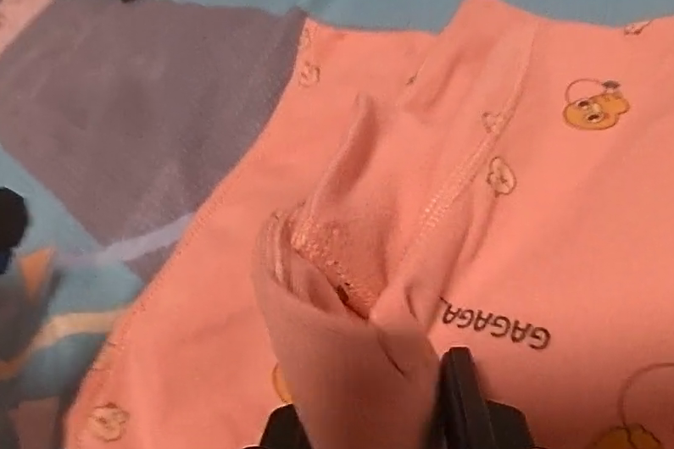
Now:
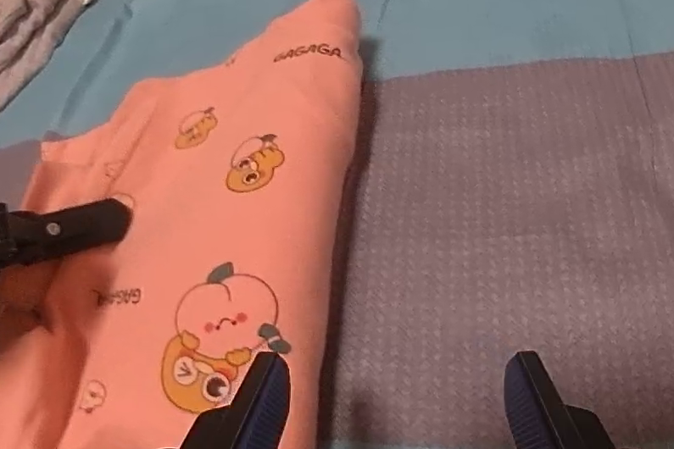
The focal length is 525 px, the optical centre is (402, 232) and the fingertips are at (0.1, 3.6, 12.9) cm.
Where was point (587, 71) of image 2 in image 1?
out of view
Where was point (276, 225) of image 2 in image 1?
out of view
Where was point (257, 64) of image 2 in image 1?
out of view
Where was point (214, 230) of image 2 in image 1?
out of view
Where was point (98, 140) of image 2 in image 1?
[412, 53]
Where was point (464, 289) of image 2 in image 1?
out of view
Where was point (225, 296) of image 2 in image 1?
out of view
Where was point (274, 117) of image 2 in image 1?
out of view
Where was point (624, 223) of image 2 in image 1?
out of view
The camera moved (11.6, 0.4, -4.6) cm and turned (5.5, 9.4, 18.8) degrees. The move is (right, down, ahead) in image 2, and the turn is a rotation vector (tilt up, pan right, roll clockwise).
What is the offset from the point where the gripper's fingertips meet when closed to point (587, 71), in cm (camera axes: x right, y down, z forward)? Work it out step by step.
Match in image 1: out of view, so can't triangulate
Estimated depth ≈ 21.2 cm
Right of the camera ≈ 8.1 cm
Down from the camera ≈ -7.0 cm
Offset = (right, down, depth) − fingertips = (8.1, -7.0, 21.2) − (0.1, 3.6, 12.9) = (8.0, -10.6, 8.3) cm
Between the fingers? no
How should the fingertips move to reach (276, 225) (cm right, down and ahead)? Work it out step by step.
Match in image 1: out of view, so can't triangulate
Estimated depth ≈ 16.9 cm
Right of the camera = (x − centre x) × depth / focal length = (276 − 402) × 16.9 / 525 = -4.1 cm
Down from the camera = (y − centre y) × depth / focal length = (225 − 232) × 16.9 / 525 = -0.2 cm
Offset = (right, down, depth) − fingertips = (-4.1, -0.2, 16.9) − (0.1, 3.6, 12.9) = (-4.2, -3.8, 4.0) cm
Between the fingers? no
